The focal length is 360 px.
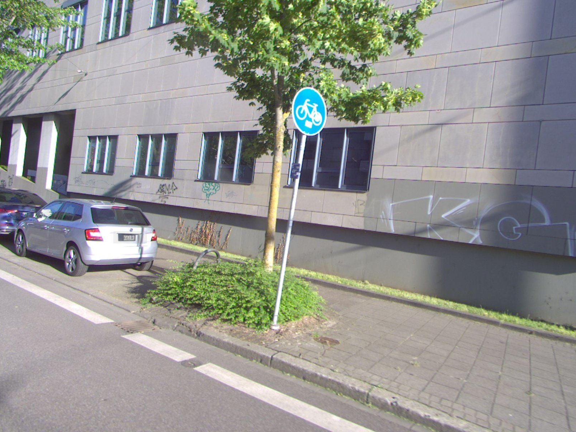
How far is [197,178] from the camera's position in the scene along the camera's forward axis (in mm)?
12781

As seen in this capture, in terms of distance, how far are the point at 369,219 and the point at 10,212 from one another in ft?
31.0

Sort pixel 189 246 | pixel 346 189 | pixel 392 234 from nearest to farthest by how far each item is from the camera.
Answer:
pixel 392 234
pixel 346 189
pixel 189 246

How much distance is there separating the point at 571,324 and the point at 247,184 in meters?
8.85

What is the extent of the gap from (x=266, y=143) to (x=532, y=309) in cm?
643

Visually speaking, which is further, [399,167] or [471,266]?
[399,167]

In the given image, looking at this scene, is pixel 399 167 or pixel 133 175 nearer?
pixel 399 167

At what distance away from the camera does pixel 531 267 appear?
713cm

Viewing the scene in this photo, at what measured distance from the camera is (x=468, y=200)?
7.74 meters

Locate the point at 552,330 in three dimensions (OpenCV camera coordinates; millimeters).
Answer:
(4681, 1948, 6020)

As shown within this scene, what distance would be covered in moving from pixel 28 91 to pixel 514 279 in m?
25.3

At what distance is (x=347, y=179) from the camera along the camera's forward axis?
9570mm

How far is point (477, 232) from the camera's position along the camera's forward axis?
760 cm

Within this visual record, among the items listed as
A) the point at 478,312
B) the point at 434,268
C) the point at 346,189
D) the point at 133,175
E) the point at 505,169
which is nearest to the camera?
the point at 478,312

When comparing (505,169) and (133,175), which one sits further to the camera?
(133,175)

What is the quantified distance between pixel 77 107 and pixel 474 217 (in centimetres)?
1830

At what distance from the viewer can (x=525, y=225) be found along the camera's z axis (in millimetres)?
7109

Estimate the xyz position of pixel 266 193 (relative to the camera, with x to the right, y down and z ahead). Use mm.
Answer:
(-648, -669, 10989)

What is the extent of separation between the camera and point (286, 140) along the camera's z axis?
23.3 feet

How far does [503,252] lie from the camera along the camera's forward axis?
7442 mm

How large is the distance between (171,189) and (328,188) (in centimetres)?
659

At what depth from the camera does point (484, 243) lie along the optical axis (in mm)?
7518

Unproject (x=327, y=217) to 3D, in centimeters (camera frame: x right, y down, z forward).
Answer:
(109, 5, 972)
